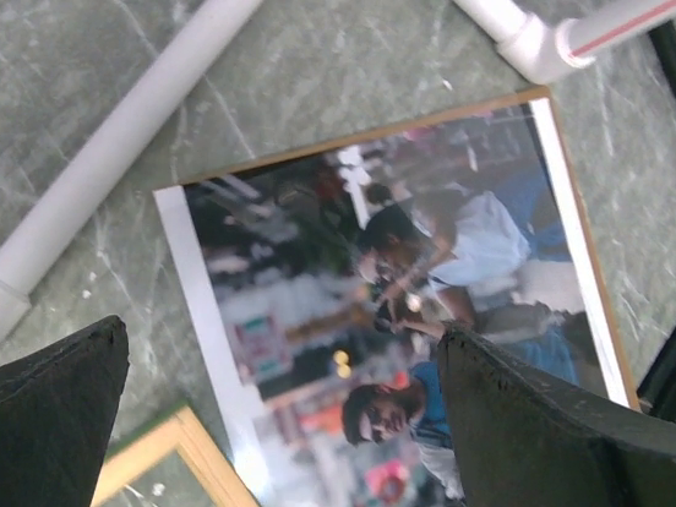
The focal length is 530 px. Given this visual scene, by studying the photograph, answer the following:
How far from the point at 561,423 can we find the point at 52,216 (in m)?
0.271

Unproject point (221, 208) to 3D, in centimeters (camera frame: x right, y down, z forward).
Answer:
(-7.1, -2.7, 31.9)

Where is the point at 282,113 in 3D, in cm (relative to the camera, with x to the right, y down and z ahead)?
(-3.6, -9.0, 34.1)

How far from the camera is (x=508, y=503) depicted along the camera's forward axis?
0.325ft

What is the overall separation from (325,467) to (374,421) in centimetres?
4.3

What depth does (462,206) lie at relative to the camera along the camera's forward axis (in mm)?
380

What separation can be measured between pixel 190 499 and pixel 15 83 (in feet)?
0.852

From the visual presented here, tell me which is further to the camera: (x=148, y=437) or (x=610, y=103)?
(x=610, y=103)

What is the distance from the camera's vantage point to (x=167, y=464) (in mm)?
302

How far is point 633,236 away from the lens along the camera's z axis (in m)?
0.443

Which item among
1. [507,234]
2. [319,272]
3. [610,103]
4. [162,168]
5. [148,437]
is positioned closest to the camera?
[148,437]

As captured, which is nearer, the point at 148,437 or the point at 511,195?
the point at 148,437

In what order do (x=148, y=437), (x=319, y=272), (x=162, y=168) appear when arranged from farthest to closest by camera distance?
(x=319, y=272) > (x=162, y=168) > (x=148, y=437)

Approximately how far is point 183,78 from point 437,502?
0.319 metres

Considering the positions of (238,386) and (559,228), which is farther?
(559,228)

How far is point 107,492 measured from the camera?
10.51 inches

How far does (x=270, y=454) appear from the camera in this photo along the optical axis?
320 mm

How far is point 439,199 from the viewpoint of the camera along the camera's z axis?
1.227 ft

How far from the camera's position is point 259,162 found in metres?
0.330

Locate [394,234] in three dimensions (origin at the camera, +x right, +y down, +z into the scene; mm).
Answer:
(38, -13, 360)

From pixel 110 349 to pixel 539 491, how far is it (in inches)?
4.02

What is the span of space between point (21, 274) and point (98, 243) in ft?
0.150

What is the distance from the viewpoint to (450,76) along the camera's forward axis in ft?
1.278
